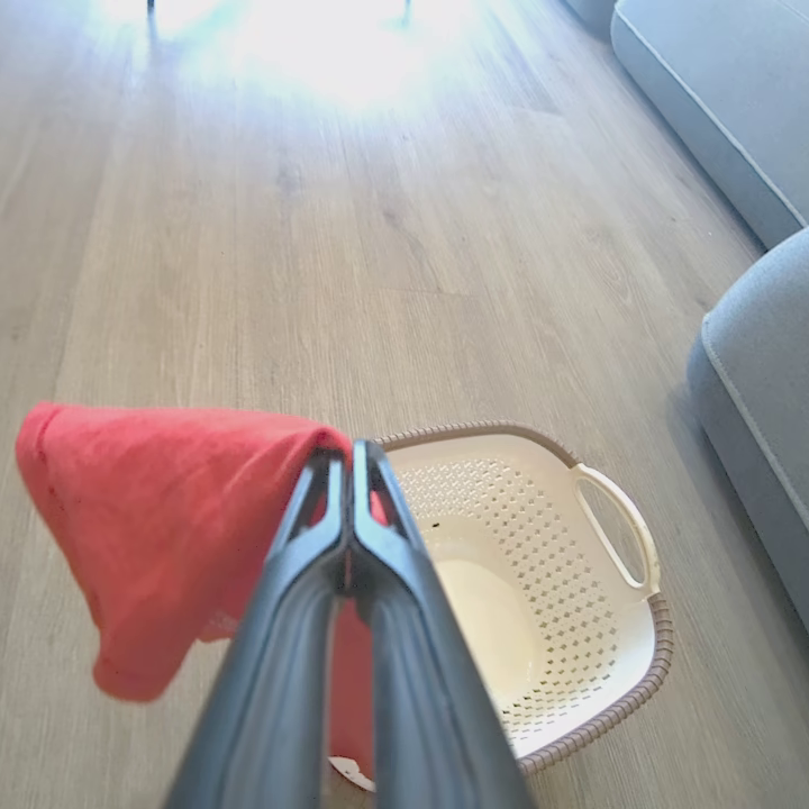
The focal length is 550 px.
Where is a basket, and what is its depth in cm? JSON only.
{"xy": [562, 619], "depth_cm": 49.6}
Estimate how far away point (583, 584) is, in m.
0.47
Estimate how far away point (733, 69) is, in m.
1.09
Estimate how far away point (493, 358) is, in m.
0.74
